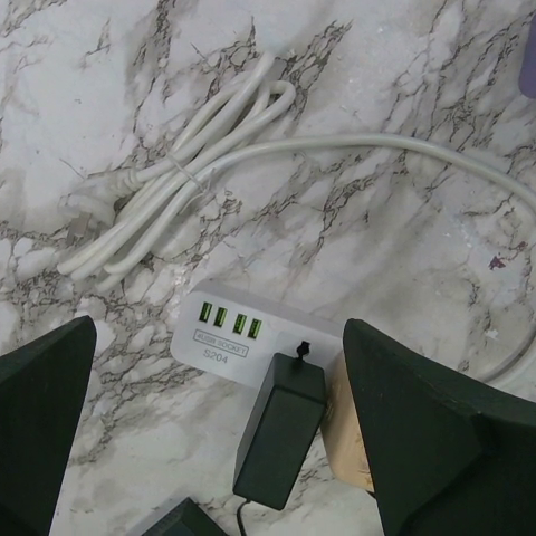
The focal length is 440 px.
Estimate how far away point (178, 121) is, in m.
0.28
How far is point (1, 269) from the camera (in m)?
0.31
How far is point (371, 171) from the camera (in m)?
0.27
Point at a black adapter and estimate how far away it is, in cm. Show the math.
Location: (290, 407)
Endpoints: (252, 501), (307, 363)
Span in pixels = √((307 − 252)² + (501 − 363)²) = 149 px
True span ≈ 8.1 cm
Depth = focal length × true span ÷ span in pixels = 440 × 8.1 ÷ 149 = 23.9 cm
